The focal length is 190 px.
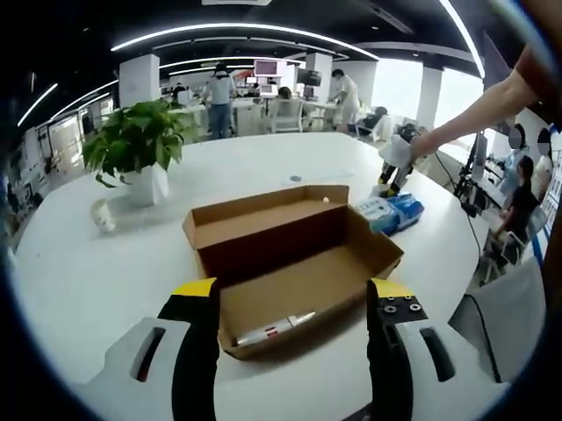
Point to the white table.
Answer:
(78, 281)

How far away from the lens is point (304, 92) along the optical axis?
3478 mm

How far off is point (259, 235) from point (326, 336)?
0.630 ft

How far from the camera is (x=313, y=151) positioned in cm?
87.6

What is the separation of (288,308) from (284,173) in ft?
1.562

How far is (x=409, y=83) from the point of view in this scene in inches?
137.78

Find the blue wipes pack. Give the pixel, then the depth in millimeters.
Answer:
(399,211), 411 millimeters

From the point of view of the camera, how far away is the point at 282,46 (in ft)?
14.902

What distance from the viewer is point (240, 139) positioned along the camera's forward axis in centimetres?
97.0

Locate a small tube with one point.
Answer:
(275, 330)

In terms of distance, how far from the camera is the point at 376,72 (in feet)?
13.896

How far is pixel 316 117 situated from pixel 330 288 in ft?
14.341

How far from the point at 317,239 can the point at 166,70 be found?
24.685ft

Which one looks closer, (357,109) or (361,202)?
(361,202)

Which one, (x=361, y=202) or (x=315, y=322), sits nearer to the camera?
(x=315, y=322)

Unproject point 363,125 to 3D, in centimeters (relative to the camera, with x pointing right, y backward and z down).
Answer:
(151.8, -332.0, -158.6)

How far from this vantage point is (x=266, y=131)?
279.1 cm

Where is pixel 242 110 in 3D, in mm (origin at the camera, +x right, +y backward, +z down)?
(-759, -2751, -1546)

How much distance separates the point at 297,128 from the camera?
2.754m
